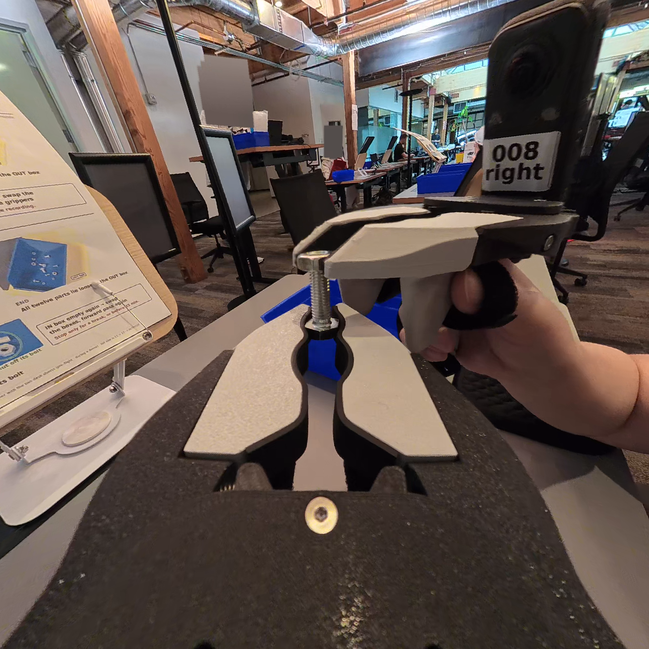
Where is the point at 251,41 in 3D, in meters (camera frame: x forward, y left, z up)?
(4.740, 1.274, 4.928)

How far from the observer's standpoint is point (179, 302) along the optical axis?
2.681 meters

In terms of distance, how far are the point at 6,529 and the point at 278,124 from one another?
9.995ft

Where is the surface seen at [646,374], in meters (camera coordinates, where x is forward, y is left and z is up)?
(0.262, -0.310, -0.048)

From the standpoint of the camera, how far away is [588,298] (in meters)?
1.920

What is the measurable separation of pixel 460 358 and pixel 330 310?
0.136 meters

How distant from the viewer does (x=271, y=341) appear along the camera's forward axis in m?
0.100

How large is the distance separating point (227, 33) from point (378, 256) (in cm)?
631.1

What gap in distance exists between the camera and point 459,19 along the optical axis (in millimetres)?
4348

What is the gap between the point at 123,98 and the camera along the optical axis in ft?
7.330

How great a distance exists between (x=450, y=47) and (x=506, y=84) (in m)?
6.633

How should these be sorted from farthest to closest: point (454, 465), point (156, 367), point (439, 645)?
point (156, 367) > point (454, 465) > point (439, 645)

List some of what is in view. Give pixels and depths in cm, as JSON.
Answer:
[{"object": "hex nut", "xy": [320, 326], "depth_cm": 11.2}, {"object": "wooden stand", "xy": [168, 300], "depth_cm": 43.4}, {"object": "grey table", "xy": [196, 351], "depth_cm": 59.2}, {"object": "silver bolt", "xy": [319, 295], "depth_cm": 10.8}, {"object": "blue box", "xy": [323, 361], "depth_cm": 45.8}]

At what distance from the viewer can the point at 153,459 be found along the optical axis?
6.1cm

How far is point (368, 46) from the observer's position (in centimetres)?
473.1

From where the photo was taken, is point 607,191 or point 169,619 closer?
point 169,619

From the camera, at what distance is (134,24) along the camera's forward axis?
3554mm

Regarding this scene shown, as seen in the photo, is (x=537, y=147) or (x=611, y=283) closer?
(x=537, y=147)
